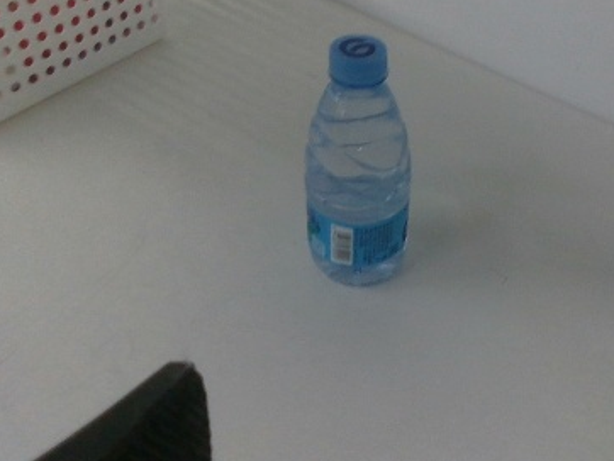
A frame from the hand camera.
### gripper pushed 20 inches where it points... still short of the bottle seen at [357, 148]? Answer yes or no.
no

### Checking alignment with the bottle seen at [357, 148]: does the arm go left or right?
Easy: left.

